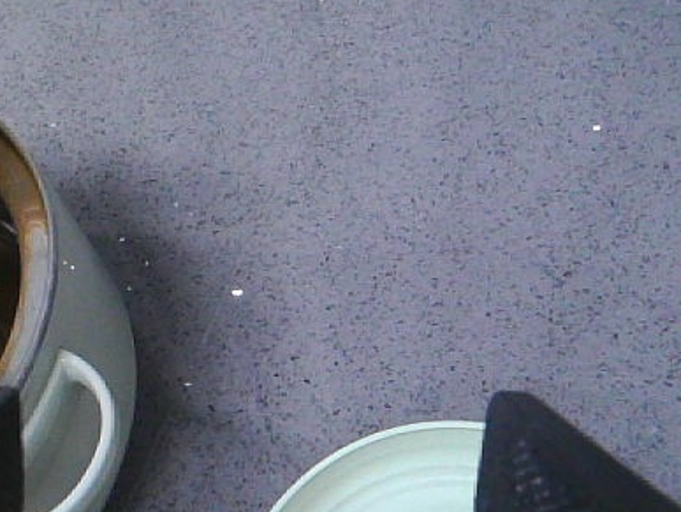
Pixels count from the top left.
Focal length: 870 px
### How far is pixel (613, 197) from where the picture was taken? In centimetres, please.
48.8cm

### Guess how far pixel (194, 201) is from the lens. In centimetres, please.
49.9cm

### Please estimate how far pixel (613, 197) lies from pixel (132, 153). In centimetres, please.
27.6cm

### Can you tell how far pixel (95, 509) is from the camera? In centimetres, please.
36.3cm

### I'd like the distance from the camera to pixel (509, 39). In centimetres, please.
55.8cm

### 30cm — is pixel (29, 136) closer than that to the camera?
no

